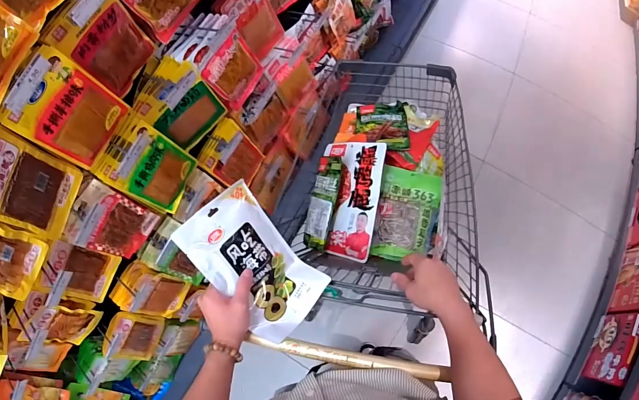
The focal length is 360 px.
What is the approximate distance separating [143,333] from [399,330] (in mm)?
1007

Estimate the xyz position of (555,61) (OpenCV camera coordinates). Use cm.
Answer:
(144.8, -84.2, 167.0)

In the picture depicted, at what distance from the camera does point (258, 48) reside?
1016mm

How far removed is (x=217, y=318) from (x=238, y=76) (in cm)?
70.5

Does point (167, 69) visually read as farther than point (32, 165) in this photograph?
Yes

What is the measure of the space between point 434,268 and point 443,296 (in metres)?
0.057

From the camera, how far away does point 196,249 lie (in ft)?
1.726

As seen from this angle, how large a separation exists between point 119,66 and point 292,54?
1.885 ft

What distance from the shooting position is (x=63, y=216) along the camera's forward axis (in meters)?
0.655

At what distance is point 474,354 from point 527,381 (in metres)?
1.152

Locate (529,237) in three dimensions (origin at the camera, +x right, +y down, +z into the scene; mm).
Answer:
(908, 149, 1321)

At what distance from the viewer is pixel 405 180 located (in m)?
0.972

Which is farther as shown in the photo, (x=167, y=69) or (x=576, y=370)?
(x=576, y=370)

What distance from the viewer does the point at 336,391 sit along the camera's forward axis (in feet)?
1.446

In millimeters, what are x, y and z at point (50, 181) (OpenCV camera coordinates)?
(-572, -46, 598)

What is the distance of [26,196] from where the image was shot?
1.765 feet

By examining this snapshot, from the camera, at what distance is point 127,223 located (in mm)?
833

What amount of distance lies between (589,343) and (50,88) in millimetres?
2001

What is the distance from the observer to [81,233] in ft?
2.058

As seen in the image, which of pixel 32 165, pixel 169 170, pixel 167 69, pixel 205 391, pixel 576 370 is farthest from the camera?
pixel 576 370

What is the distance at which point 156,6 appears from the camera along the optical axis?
0.681 meters

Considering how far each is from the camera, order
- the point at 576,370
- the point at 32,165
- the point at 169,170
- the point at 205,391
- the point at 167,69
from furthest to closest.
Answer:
1. the point at 576,370
2. the point at 169,170
3. the point at 167,69
4. the point at 32,165
5. the point at 205,391

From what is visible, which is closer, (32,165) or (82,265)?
(32,165)
